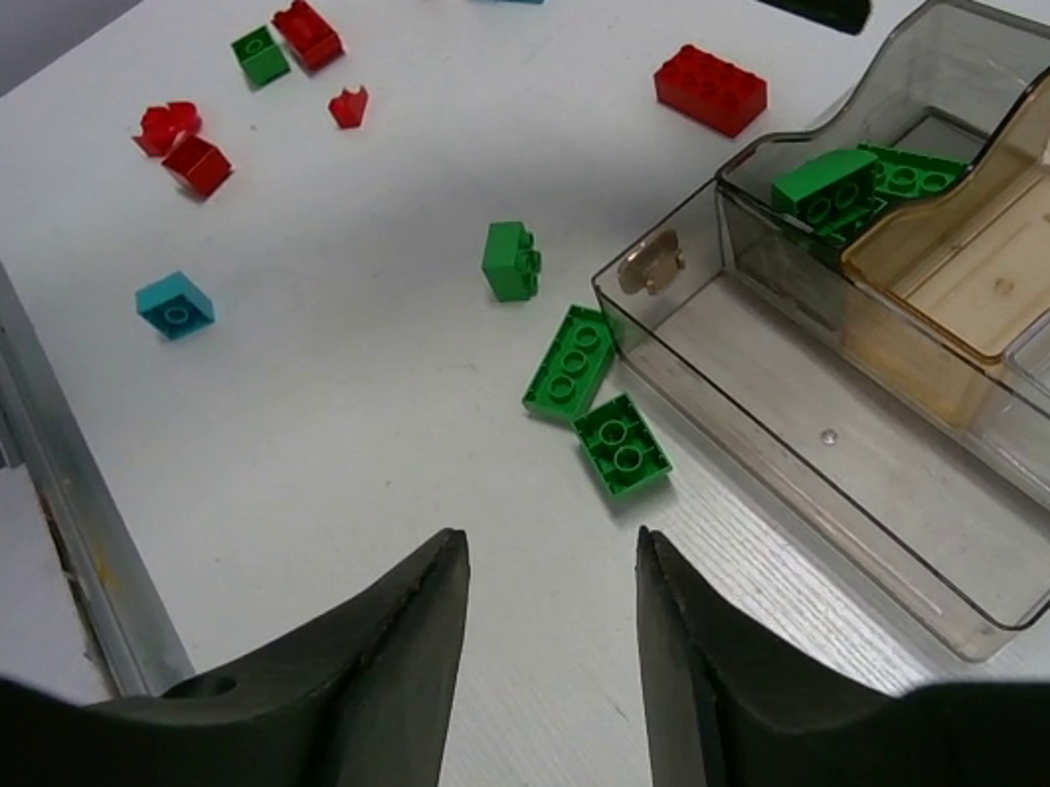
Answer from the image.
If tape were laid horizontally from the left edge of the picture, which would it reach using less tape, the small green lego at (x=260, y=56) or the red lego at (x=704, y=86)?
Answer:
the small green lego
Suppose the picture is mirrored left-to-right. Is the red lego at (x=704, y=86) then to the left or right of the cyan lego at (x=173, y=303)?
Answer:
left
